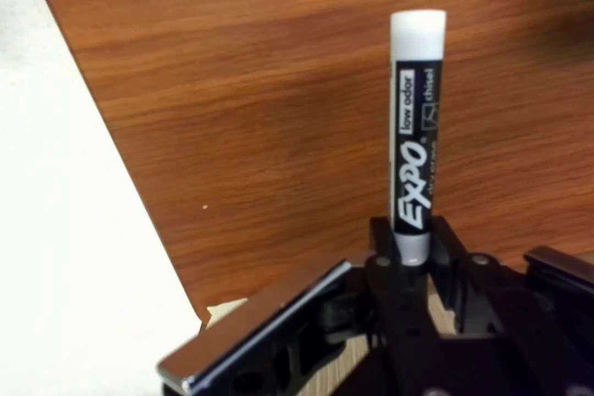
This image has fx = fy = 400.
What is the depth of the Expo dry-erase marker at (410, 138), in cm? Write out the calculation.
Actual span: about 1.6 cm
Edges: (390, 138), (436, 138)
Span in the image = 436 - 390 = 46 px
Distance from the camera = focal length * actual span / span in the image = 400 * 1.6 / 46 = 13.9 cm
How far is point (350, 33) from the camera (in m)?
0.20
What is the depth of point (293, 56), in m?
0.20
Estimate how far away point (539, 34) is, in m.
0.20
